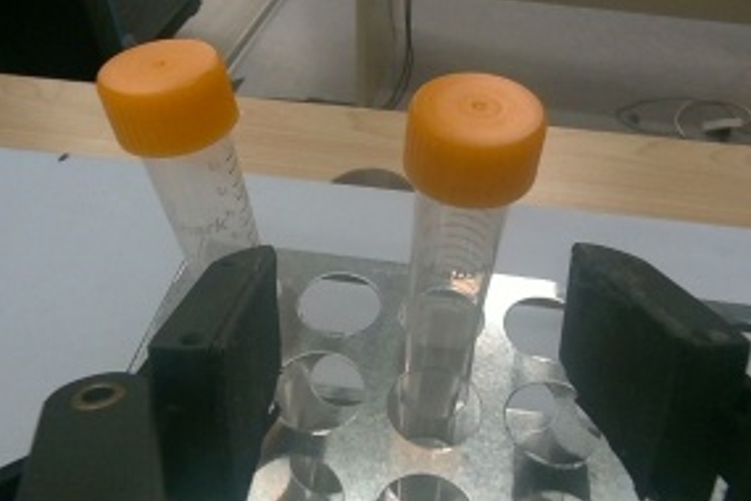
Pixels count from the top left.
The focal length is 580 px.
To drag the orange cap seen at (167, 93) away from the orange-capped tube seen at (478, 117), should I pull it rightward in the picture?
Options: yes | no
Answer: no
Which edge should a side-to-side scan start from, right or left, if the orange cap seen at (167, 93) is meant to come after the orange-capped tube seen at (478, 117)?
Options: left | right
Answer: right
